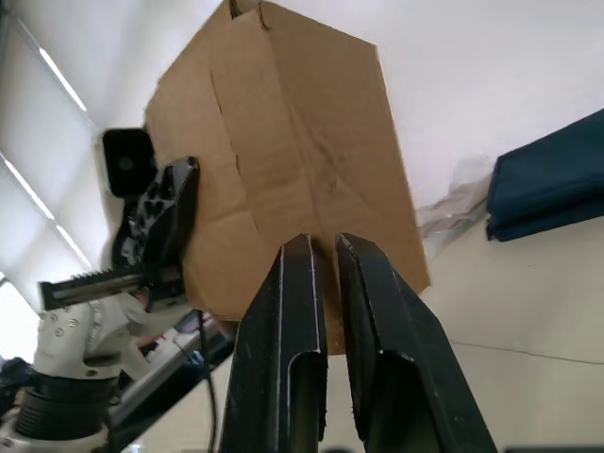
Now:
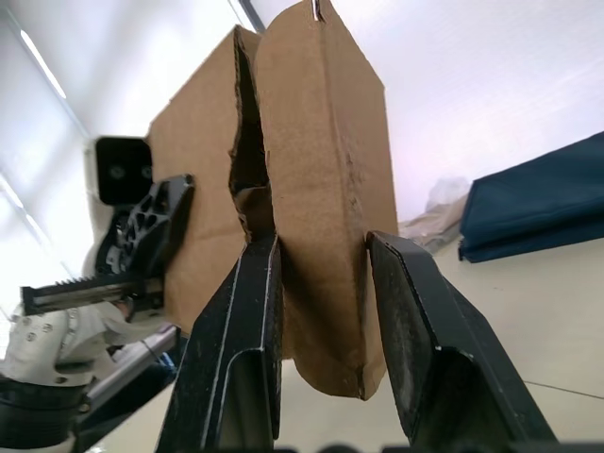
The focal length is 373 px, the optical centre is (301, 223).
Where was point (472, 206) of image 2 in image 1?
[497, 183]
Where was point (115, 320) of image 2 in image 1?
[135, 311]
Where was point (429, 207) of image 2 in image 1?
[453, 188]
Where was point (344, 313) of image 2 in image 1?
moved
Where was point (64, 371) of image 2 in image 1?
[93, 364]
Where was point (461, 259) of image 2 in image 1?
[490, 238]
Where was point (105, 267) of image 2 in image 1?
[121, 259]
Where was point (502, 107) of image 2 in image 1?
[524, 78]
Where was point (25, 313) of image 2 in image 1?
[46, 308]
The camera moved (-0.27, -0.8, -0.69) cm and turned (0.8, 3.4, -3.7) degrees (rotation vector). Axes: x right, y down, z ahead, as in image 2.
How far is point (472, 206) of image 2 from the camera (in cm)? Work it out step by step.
Match in image 1: (497, 183)
Lens distortion: small
Corrected for the turn = (497, 183) rotated by (-0.8, -3.4, 3.7) degrees = (471, 201)
Parallax in y = 201 - 206 = -5 px, too small to triangulate
Depth ~ 54.8 cm
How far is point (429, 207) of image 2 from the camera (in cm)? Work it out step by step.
Match in image 1: (453, 188)
Lens distortion: small
Corrected for the turn = (453, 188) rotated by (-0.8, -3.4, 3.7) degrees = (429, 203)
Parallax in y = 203 - 207 = -4 px, too small to triangulate
Depth ~ 72.2 cm
